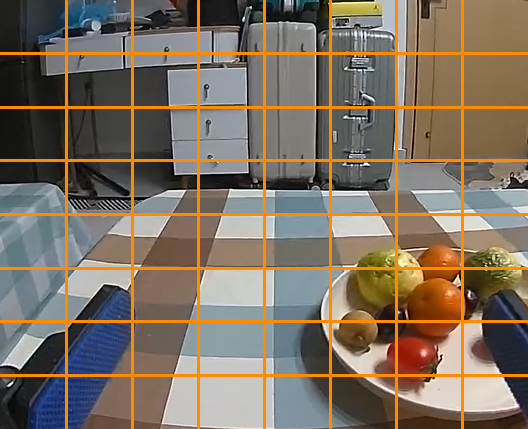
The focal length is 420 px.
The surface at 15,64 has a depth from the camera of 1.62 m.
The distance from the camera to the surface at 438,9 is 1.99 m.
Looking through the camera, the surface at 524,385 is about 0.08 m away.
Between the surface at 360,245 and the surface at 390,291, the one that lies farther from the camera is the surface at 360,245.
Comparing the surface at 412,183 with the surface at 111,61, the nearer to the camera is the surface at 111,61.
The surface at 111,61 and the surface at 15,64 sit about 0.51 m from each other.
